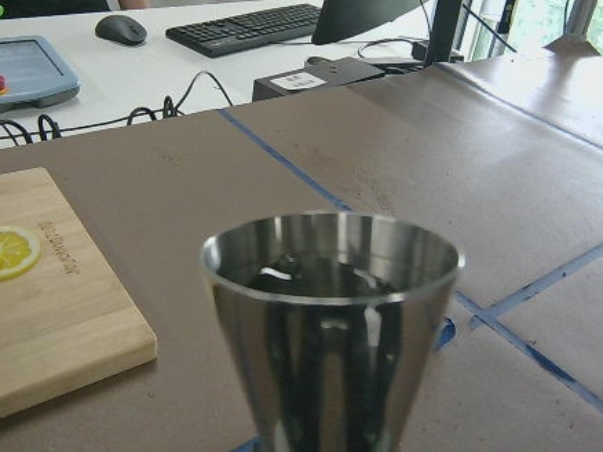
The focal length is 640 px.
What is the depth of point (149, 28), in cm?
132.3
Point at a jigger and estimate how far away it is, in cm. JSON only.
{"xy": [366, 320], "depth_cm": 10.3}
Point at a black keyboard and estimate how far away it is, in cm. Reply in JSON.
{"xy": [216, 37], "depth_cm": 126.9}
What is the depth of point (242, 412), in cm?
39.2
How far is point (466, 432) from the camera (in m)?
0.399
